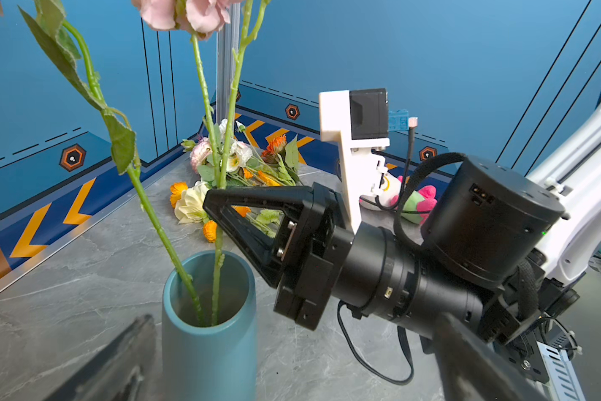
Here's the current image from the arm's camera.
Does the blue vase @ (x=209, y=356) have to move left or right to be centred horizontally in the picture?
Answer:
Right.
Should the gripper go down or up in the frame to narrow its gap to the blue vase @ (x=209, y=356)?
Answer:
Down.
